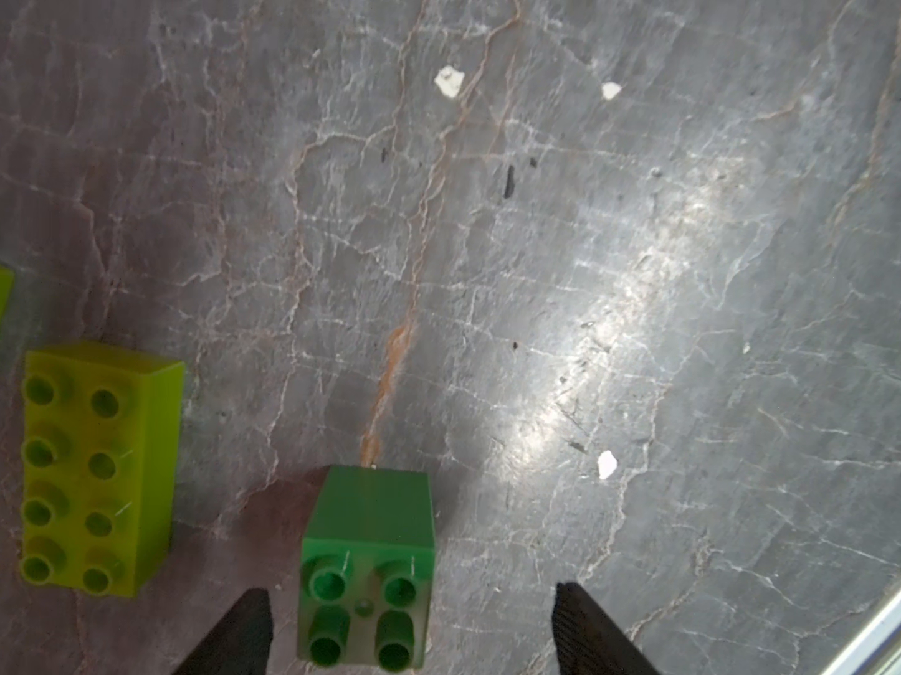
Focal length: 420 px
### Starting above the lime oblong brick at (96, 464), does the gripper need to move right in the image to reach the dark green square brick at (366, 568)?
yes

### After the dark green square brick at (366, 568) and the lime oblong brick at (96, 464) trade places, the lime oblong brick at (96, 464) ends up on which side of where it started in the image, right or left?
right

